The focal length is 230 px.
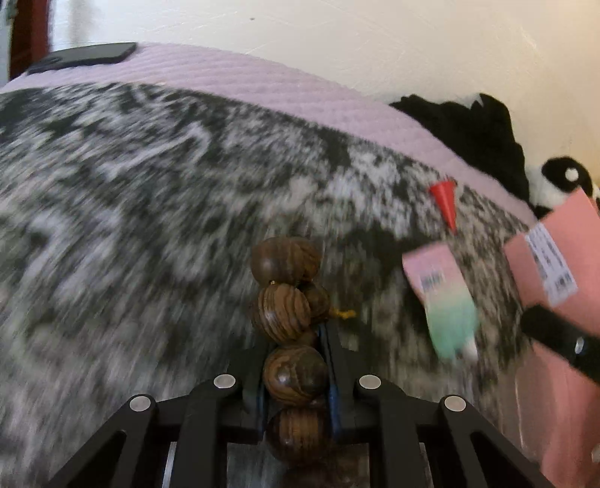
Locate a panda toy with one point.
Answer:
(563,180)

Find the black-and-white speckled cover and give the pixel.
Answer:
(150, 195)

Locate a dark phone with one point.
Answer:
(86,56)

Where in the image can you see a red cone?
[444,199]

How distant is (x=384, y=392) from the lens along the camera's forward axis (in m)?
0.064

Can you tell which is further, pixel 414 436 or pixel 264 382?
pixel 264 382

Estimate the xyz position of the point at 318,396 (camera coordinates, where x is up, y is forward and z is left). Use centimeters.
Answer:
(-5.1, 7.5, -0.9)

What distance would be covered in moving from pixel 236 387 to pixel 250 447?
6.2 centimetres

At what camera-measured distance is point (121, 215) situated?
0.137 metres

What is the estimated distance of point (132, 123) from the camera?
0.191m

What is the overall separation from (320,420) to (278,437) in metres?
0.017

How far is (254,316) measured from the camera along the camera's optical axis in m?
0.091

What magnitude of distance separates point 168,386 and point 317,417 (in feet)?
0.262

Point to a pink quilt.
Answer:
(225, 71)

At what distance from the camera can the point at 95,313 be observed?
9.9 cm

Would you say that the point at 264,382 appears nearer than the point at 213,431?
No

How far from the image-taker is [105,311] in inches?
4.05

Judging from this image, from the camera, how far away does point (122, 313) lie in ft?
0.352

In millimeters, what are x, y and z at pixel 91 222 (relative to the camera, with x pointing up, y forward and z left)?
(23, 124, 146)

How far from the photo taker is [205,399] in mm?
61

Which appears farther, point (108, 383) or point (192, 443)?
point (108, 383)
